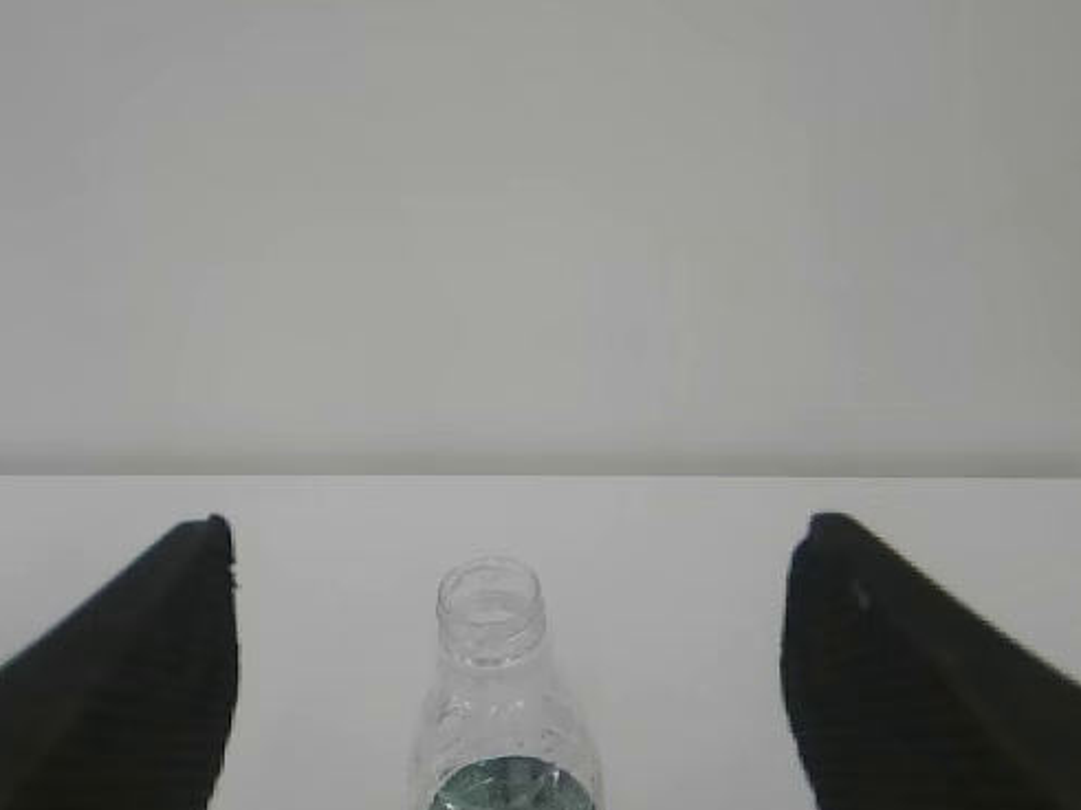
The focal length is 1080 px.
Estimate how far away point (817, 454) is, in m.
0.635
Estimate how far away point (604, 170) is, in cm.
56.3
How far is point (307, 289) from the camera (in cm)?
60.7
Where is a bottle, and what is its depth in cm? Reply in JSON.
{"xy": [503, 753], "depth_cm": 30.3}
